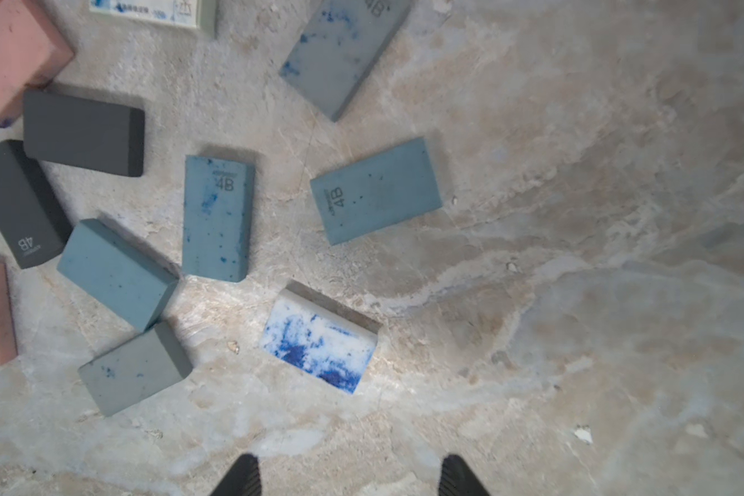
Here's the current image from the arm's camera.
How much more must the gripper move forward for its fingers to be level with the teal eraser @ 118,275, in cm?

7.4

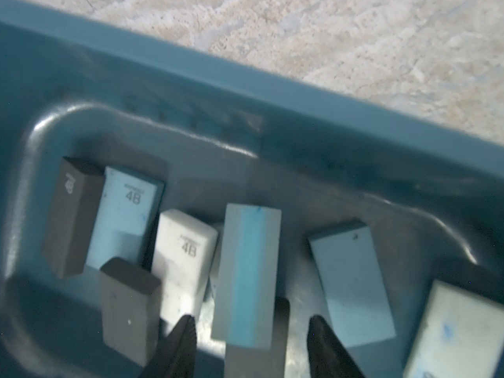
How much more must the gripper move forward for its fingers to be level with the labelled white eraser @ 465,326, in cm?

0.6

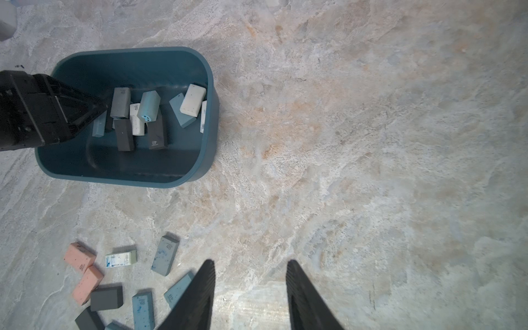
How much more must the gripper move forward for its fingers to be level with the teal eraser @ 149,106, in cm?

20.7

